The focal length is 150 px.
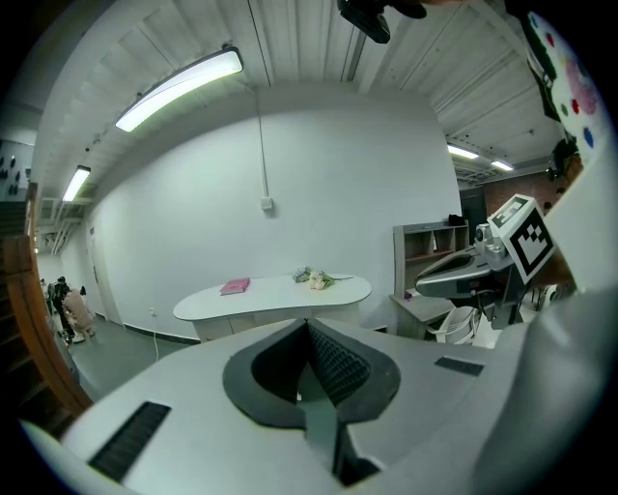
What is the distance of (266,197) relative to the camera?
103.7 cm

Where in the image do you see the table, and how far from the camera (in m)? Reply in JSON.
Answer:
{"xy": [272, 293], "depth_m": 0.788}

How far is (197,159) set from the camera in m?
1.020

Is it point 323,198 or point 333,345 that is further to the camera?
point 323,198

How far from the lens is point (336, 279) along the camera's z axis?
2.822 feet

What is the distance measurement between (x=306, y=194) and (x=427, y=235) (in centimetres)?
107.4

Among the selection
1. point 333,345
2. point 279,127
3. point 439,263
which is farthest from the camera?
point 279,127

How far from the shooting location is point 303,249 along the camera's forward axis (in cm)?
111.9

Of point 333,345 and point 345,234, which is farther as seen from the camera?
point 345,234

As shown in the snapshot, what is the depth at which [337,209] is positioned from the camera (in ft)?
3.585

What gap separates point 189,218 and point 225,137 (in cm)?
78.5

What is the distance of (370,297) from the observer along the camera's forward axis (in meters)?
1.167

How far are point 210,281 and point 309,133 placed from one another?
152.2cm

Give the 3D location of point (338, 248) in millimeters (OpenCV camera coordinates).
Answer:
(240, 7, 1122)

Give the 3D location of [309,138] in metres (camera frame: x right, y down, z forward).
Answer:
(0.014, -0.900, 1.031)

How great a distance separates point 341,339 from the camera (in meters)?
0.074

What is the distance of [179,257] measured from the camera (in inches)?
43.47

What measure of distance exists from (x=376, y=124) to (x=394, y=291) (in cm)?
154.0
